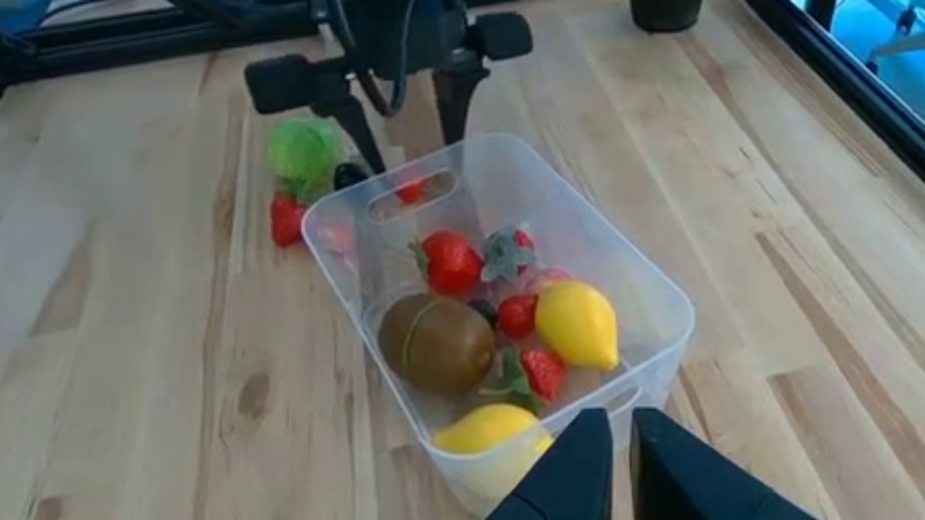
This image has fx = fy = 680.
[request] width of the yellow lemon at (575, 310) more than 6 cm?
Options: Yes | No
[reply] No
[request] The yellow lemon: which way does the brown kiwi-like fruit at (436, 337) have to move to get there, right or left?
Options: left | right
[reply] right
